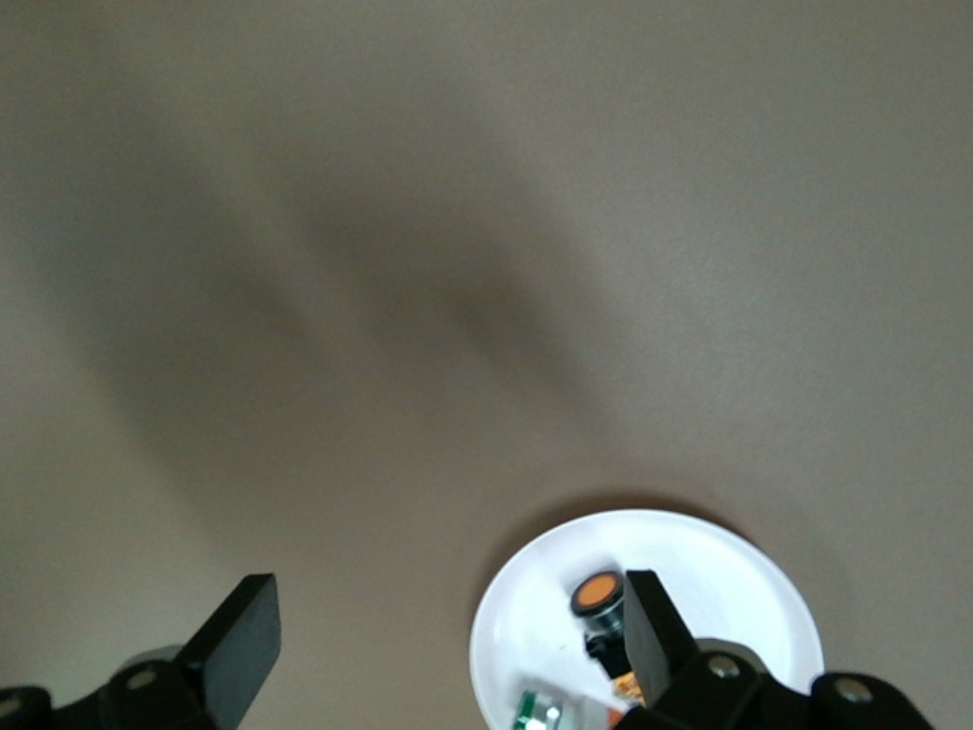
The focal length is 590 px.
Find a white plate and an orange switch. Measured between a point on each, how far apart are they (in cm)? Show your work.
White plate: pixel (730, 571), depth ~ 30.8 cm
Orange switch: pixel (598, 596), depth ~ 30.4 cm
Gap across the image ~ 7.2 cm
Depth gap = 30.8 - 30.4 = 0.4 cm
Total distance = sqrt(gap across the image**2 + depth gap**2) = sqrt(7.2**2 + 0.4**2) = 7.2 cm
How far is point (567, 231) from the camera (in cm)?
29.9
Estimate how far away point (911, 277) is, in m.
0.279
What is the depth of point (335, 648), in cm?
36.0
